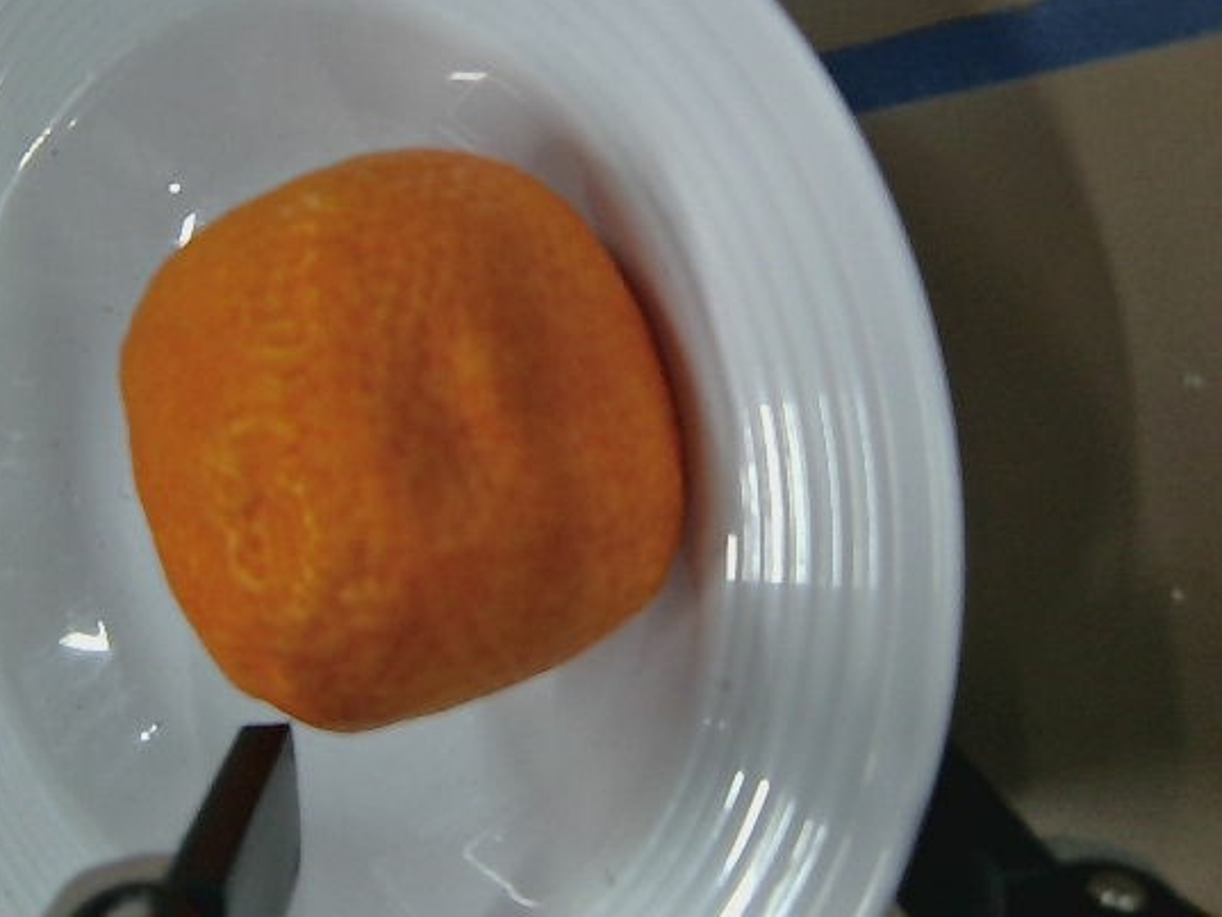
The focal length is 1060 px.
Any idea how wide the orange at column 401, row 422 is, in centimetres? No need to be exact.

7 centimetres

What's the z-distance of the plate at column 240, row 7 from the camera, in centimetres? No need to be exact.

18 centimetres

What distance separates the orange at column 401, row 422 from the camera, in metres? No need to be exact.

0.11 metres

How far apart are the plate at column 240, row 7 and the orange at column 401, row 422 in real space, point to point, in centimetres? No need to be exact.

10 centimetres

